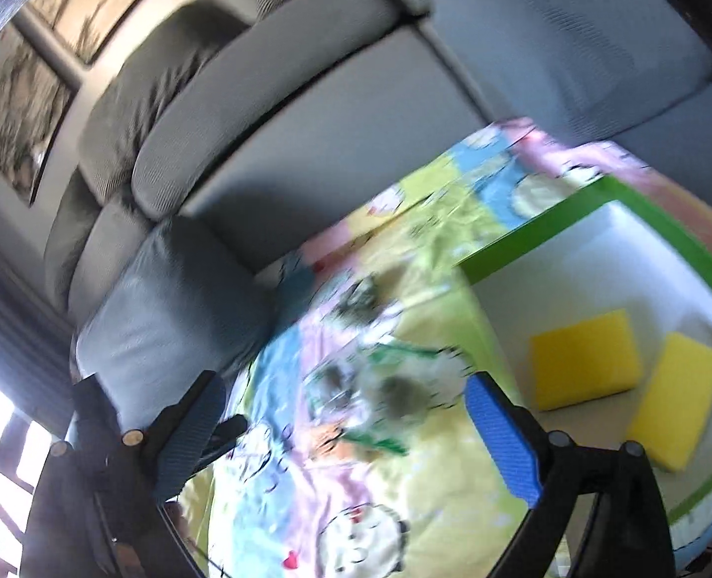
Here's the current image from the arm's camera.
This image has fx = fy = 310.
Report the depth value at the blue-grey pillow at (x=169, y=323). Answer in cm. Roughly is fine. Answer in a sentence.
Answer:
The camera depth at the blue-grey pillow at (x=169, y=323) is 51 centimeters.
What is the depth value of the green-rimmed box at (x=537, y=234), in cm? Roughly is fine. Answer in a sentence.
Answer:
The green-rimmed box at (x=537, y=234) lies at roughly 25 centimeters from the camera.
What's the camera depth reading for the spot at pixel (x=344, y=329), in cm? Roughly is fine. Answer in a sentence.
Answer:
In camera coordinates, the spot at pixel (x=344, y=329) has a depth of 45 centimeters.
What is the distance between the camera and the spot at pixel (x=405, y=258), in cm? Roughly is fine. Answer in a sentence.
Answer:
From the viewpoint of this photo, the spot at pixel (x=405, y=258) is 46 centimeters away.
